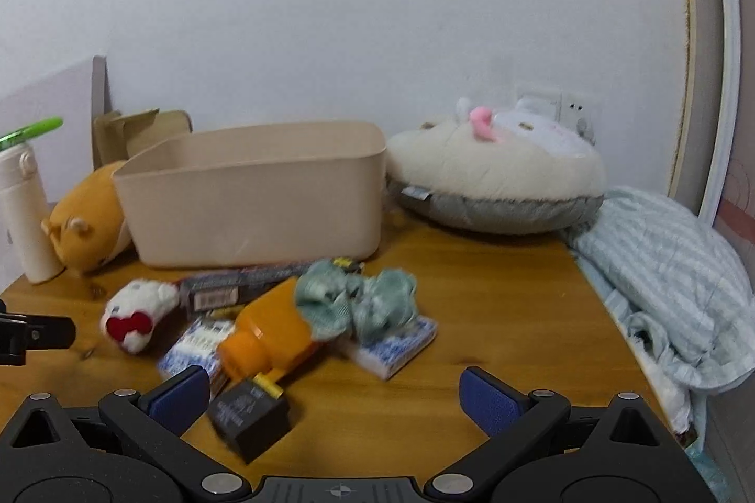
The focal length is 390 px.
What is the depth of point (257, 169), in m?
0.330
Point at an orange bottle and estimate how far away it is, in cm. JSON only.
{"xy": [269, 341], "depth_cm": 24.8}
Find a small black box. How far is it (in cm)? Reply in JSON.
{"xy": [250, 416], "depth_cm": 20.8}
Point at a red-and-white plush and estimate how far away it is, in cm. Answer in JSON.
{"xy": [130, 320], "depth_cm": 27.2}
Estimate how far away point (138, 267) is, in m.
0.419
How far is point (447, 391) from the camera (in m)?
0.257
